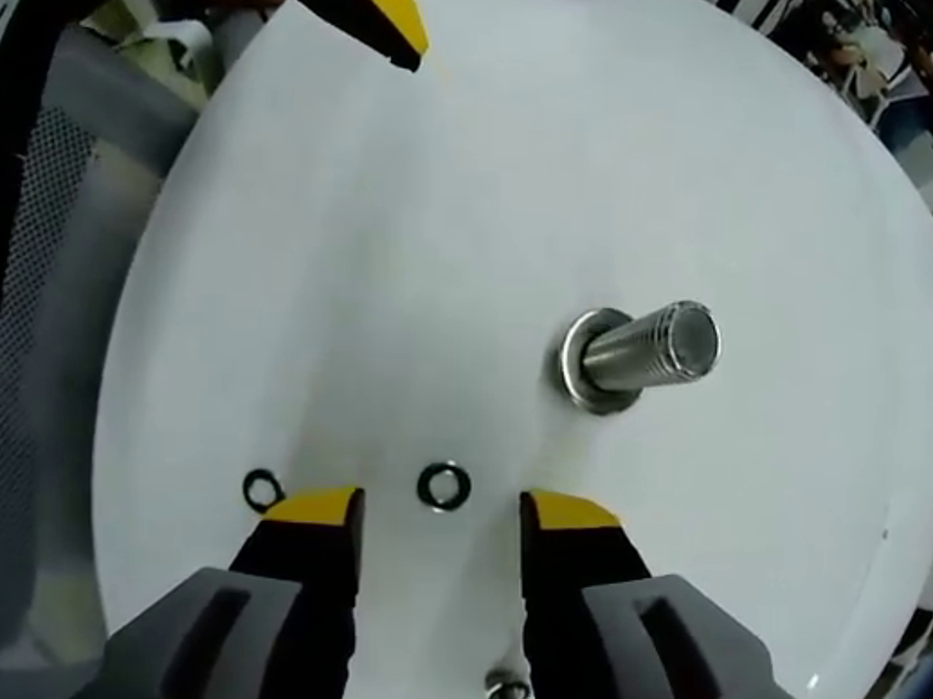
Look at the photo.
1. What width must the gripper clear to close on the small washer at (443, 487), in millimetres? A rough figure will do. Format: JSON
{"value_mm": 19}
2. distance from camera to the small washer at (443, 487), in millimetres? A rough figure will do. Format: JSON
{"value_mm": 128}
